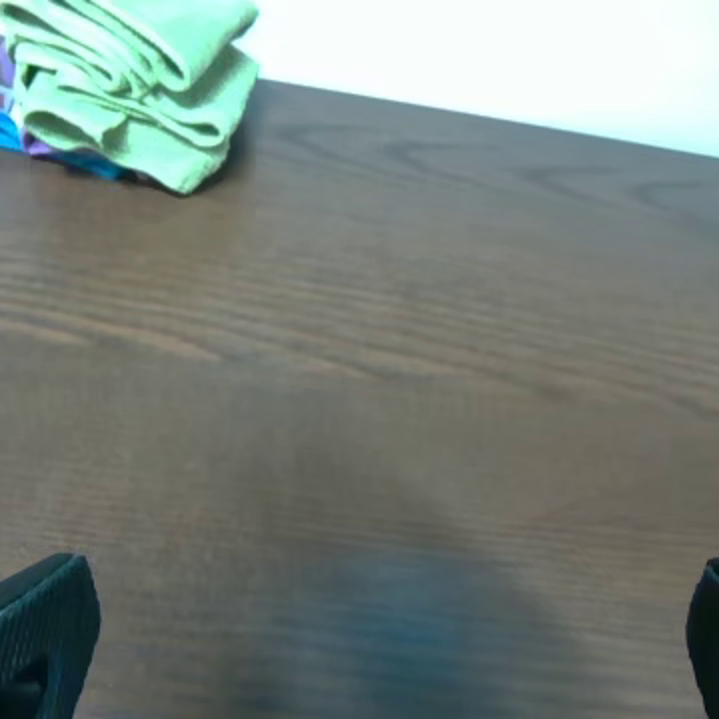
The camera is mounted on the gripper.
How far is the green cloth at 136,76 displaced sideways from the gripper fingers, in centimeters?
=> left: 14.2 cm
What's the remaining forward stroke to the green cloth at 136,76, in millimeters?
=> 324 mm
